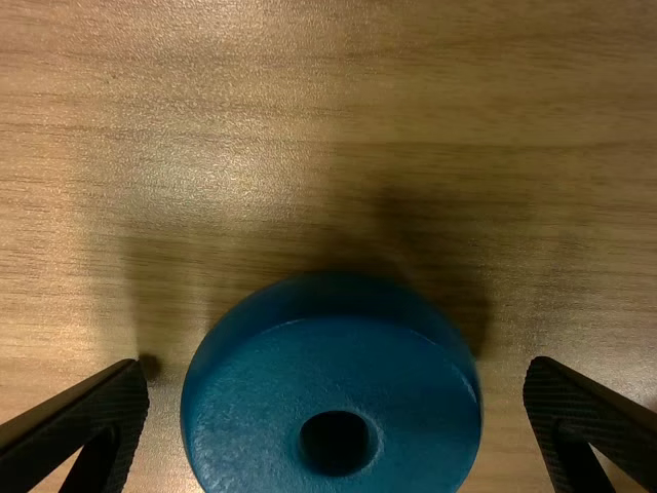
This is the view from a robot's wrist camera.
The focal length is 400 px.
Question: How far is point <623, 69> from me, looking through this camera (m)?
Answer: around 0.08 metres

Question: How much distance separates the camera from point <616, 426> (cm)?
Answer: around 6 centimetres

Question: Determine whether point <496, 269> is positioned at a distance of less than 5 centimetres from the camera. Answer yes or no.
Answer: no

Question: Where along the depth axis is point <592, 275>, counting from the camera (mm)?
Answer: around 95 millimetres

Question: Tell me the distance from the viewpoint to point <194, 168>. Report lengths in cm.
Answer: around 8 centimetres

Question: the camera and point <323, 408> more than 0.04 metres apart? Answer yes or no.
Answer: yes

